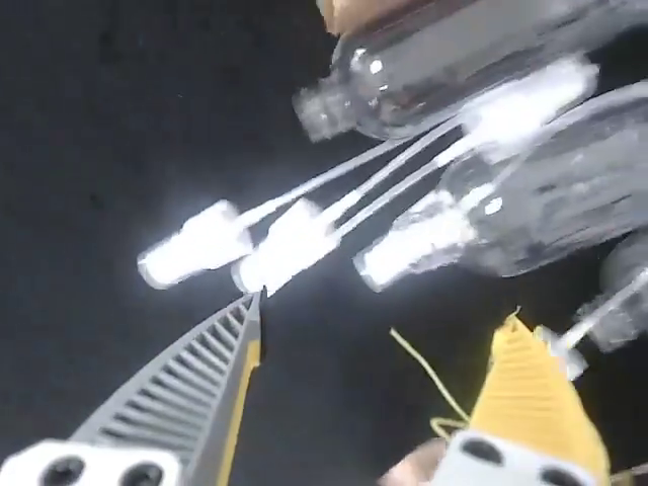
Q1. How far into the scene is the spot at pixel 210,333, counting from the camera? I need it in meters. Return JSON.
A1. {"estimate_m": 0.111}

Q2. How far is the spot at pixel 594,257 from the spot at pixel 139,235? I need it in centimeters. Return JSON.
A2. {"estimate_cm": 19.1}

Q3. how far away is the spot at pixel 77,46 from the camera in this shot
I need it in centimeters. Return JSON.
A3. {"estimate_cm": 18.5}

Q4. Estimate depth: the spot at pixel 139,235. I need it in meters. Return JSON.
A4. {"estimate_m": 0.203}

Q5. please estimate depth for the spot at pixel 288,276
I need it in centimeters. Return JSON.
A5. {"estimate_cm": 19.9}

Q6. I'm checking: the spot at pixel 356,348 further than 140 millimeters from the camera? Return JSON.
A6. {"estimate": true}

